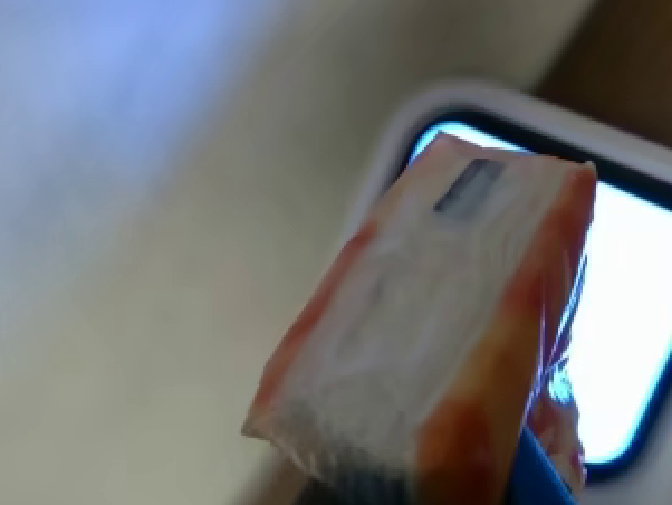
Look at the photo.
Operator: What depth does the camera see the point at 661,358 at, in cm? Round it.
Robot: 16
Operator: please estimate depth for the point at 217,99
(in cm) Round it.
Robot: 21
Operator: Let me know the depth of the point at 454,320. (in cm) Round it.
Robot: 8
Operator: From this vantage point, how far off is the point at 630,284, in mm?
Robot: 164
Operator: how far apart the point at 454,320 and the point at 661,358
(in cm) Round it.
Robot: 10
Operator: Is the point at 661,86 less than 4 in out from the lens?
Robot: No.
